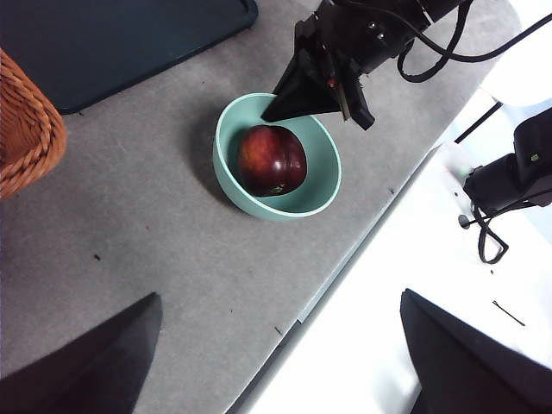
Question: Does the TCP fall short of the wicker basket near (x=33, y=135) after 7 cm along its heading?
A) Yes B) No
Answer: A

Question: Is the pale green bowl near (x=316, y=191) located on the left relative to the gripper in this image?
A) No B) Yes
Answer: A

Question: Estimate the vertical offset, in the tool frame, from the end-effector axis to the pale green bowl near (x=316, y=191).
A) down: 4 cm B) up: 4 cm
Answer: A

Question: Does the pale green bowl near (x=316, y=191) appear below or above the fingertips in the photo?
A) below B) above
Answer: B

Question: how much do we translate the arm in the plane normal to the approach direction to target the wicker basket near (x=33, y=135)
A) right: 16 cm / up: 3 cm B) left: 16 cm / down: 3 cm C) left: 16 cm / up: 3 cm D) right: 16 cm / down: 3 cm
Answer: C

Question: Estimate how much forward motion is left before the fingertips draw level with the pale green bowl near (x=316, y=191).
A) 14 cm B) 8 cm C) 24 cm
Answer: C

